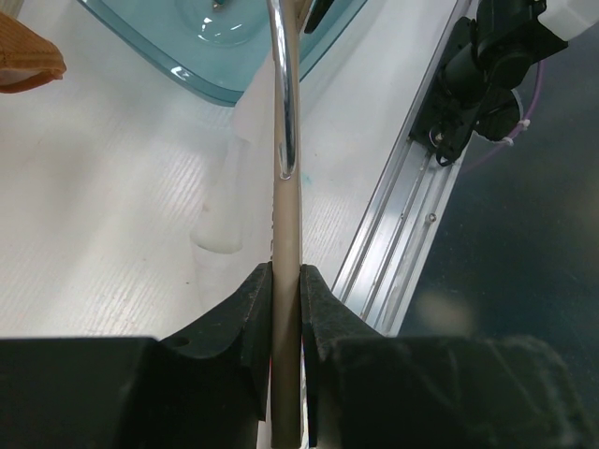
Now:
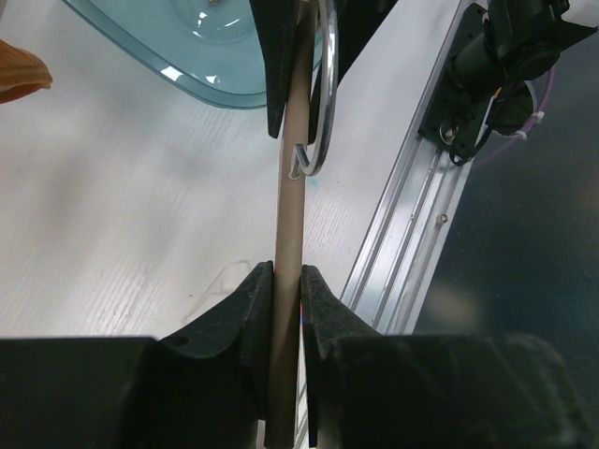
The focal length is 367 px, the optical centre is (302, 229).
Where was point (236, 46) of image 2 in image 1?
[237, 49]
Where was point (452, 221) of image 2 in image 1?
[440, 220]
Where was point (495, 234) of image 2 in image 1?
[482, 234]
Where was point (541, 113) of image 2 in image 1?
[527, 121]
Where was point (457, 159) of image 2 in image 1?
[443, 160]
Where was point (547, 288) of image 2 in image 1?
[532, 288]
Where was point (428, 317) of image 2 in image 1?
[415, 312]
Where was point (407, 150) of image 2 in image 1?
[398, 151]
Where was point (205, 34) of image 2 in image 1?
[209, 37]
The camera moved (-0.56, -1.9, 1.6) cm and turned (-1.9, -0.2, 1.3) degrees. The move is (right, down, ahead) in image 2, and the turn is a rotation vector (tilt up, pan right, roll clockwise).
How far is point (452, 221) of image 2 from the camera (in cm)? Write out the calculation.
Same point in image 1: (440, 220)
Lens distortion: small
With the camera's turn undone = (440, 220) rotated by (1.9, 0.2, -1.3) degrees = (441, 205)
Shift in y = 205 − 221 = -16 px
Pixels from centre = 205 − 229 = -24 px
Depth = (focal length × move down − pixels from centre × move ahead) ÷ shift = (367 × (-1.9) − (-24) × 1.6) ÷ (-16) = (-697.3 − (-38.4)) ÷ (-16) = -658.9 ÷ (-16) = 41.2 cm
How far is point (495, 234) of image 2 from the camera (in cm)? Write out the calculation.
Same point in image 1: (482, 234)
Lens distortion: small
With the camera's turn undone = (482, 234) rotated by (1.9, 0.2, -1.3) degrees = (484, 218)
Shift in y = 218 − 234 = -16 px
Pixels from centre = 218 − 229 = -11 px
Depth = (focal length × move down − pixels from centre × move ahead) ÷ shift = (367 × (-1.9) − (-11) × 1.6) ÷ (-16) = (-697.3 − (-17.6)) ÷ (-16) = -679.7 ÷ (-16) = 42.5 cm
